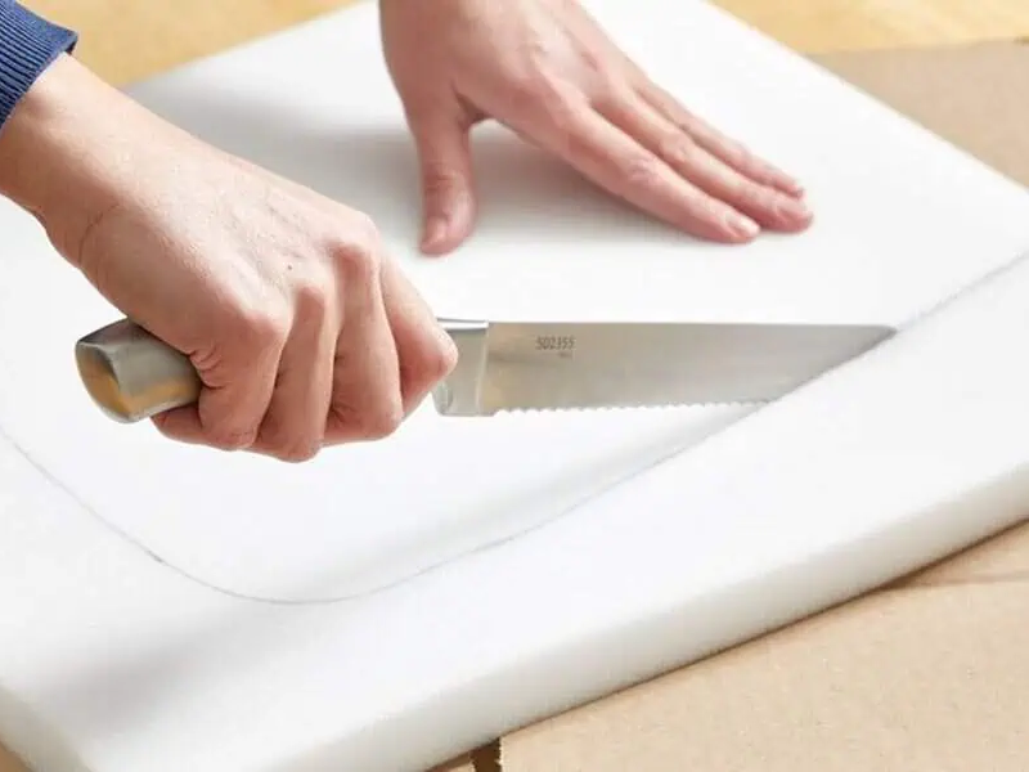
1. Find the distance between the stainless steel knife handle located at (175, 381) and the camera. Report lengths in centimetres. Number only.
75.4
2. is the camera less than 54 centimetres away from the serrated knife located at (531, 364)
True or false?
false
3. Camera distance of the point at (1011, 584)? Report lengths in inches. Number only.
35.6
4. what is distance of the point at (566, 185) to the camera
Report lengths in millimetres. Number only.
1071
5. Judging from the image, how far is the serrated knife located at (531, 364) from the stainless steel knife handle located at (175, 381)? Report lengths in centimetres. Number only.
19.1
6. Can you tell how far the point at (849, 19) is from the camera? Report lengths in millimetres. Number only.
1240
